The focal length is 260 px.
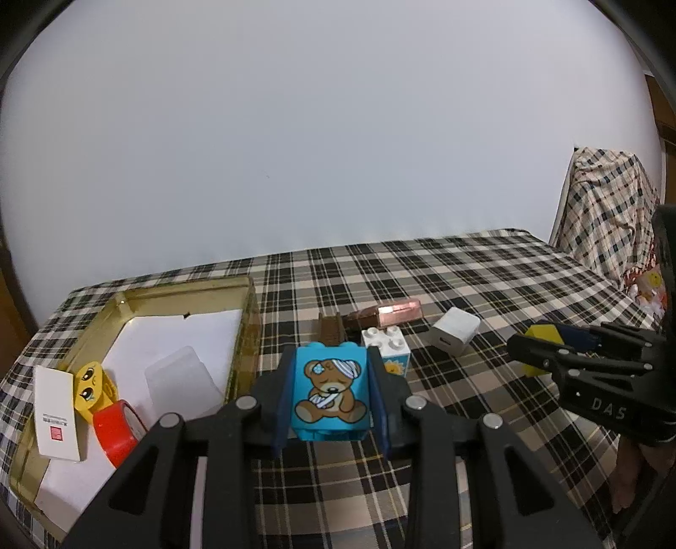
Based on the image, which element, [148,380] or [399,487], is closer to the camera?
[399,487]

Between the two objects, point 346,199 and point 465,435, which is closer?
point 465,435

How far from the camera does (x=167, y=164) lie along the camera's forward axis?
0.329 meters

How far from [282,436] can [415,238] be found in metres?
0.468

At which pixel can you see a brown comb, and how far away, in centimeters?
(332, 330), 23.6 centimeters

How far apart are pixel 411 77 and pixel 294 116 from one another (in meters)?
0.221

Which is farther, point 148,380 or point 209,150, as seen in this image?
point 209,150

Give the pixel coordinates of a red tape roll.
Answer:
(116,429)

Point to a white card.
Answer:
(55, 412)

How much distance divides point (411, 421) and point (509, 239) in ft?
1.914

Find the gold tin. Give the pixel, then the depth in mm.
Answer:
(249, 296), 226 mm

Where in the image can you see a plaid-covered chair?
[609,211]

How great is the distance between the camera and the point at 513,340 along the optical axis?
0.448ft

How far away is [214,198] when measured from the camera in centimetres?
37.7

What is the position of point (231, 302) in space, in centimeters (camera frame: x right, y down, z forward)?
(-11.1, 1.5, 27.4)

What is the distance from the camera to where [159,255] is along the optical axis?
399mm

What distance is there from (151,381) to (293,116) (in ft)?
1.311

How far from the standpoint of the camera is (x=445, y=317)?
22.7cm

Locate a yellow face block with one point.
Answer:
(89, 387)

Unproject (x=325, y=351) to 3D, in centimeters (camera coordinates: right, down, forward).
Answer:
(-0.2, 2.7, 10.8)

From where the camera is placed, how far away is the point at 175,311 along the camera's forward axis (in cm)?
27.0

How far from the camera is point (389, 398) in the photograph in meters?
0.080

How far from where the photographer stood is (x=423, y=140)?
0.386 m
